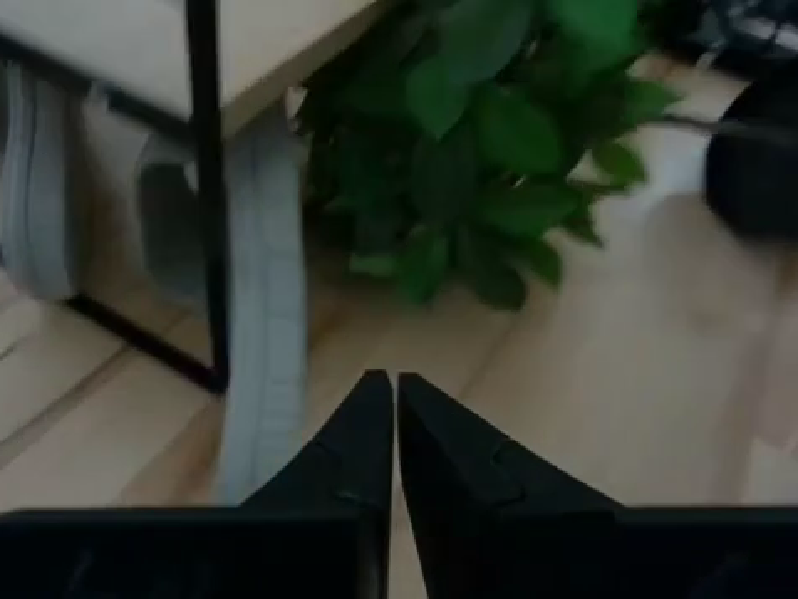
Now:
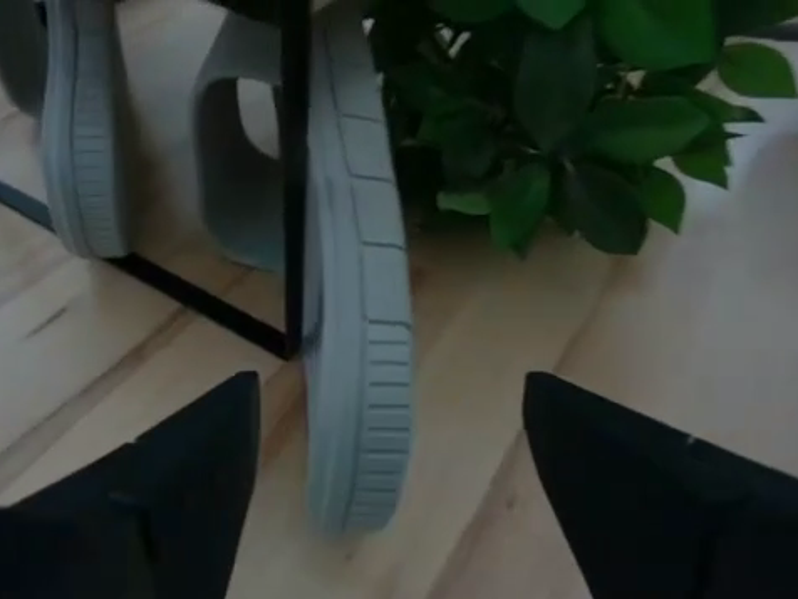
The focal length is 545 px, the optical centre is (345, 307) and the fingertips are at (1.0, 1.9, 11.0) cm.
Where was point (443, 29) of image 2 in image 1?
[357, 119]
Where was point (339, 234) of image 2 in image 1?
[249, 305]
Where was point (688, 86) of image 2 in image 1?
[558, 176]
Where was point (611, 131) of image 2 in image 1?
[494, 211]
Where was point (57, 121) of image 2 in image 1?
[15, 185]
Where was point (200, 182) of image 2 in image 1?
[143, 237]
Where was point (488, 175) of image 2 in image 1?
[397, 238]
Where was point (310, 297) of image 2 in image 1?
[230, 351]
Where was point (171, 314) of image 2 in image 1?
[116, 351]
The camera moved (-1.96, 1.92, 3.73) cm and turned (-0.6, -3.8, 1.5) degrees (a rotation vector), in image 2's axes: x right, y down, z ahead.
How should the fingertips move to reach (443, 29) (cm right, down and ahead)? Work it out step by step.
In image 1: (357, 119)
Lens distortion: small
Without the rotation = (357, 119) rotated by (0.6, 3.8, -1.5) degrees = (388, 111)
Disparity in y = 111 - 29 = 82 px
Pixels from centre = 111 - 307 = -196 px
Depth = (focal length · move down - pixels from centre · move ahead) / disparity = (545 · 1.92 - (-196) · 3.73) / 82 = (1046.4 - (-731.08)) / 82 = 1777.48 / 82 = 21.7 cm
Right of the camera = (x - centre x) · depth / focal length = (443 - 345) · 21.7 / 545 = 3.9 cm
Down from the camera = (y - centre y) · depth / focal length = (29 - 307) · 21.7 / 545 = -11.1 cm
Offset = (right, down, depth) - fingertips = (3.9, -11.1, 21.7) - (1.0, 1.9, 11.0) = (2.9, -13.0, 10.7) cm
Between the fingers? no
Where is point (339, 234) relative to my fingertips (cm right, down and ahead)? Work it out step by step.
In image 1: (249, 305)
Lens distortion: small
Without the rotation = (249, 305) rotated by (0.6, 3.8, -1.5) degrees = (286, 301)
Disparity in y = 301 - 234 = 67 px
Pixels from centre = 301 - 307 = -6 px
Depth = (focal length · move down - pixels from centre · move ahead) / disparity = (545 · 1.92 - (-6) · 3.73) / 67 = (1046.4 - (-22.38)) / 67 = 1068.78 / 67 = 16.0 cm
Right of the camera = (x - centre x) · depth / focal length = (339 - 345) · 16.0 / 545 = -0.2 cm
Down from the camera = (y - centre y) · depth / focal length = (234 - 307) · 16.0 / 545 = -2.1 cm
Offset = (right, down, depth) - fingertips = (-0.2, -2.1, 16.0) - (1.0, 1.9, 11.0) = (-1.2, -4.0, 5.0) cm
Between the fingers? no
